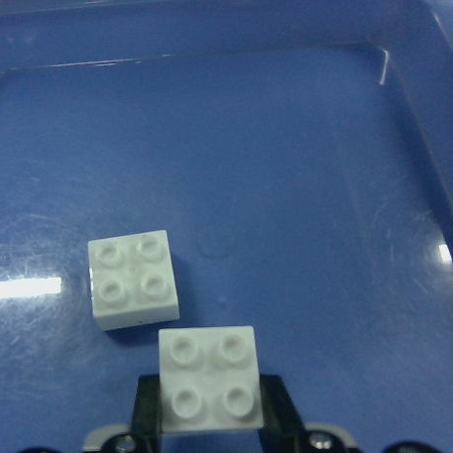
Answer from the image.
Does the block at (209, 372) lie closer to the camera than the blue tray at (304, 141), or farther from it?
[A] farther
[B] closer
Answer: B
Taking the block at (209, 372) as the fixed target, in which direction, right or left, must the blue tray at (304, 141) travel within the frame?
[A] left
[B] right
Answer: A
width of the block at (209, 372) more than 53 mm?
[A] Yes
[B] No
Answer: B
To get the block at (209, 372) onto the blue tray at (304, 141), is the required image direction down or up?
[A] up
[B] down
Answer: A
